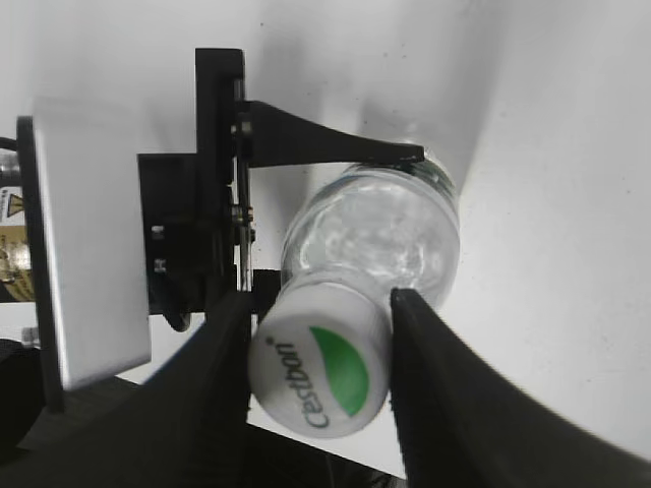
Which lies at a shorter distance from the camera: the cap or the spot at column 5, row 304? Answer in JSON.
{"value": "cap"}
